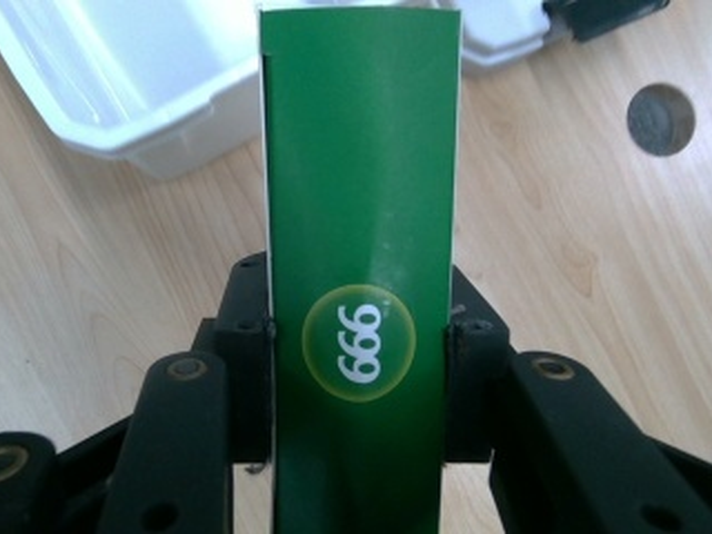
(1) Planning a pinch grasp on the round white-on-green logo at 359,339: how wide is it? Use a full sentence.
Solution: The physical width of the round white-on-green logo at 359,339 comes out to 1.8cm.
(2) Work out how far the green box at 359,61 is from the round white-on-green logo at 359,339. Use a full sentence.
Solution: A string stretched from the green box at 359,61 to the round white-on-green logo at 359,339 would measure 4.2cm.
